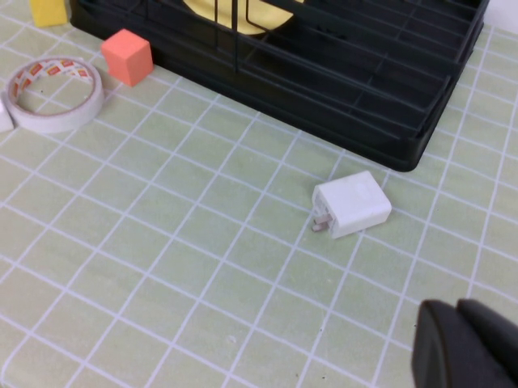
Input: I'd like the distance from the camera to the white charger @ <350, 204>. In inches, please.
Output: around 17.1in
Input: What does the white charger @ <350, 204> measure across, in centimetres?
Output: around 6.6cm
